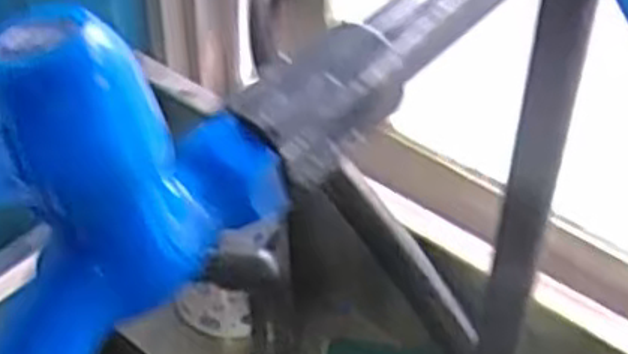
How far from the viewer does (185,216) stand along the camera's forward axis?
0.185 metres

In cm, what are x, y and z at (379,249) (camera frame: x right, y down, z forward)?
(3.4, 3.9, 50.7)

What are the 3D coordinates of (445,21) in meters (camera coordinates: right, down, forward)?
(0.031, -0.037, 0.235)

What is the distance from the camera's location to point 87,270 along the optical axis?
6.54 inches

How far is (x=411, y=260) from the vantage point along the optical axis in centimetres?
50.8

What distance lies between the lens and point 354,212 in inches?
19.89

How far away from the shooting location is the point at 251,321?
586mm

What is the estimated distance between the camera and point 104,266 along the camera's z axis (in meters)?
0.167

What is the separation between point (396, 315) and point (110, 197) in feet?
1.525

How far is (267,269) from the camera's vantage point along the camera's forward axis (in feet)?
1.716

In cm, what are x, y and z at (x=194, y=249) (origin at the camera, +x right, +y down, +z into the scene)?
(-2.4, 1.4, 18.6)

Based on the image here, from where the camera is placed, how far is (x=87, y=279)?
0.544ft

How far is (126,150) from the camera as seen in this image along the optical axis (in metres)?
0.162
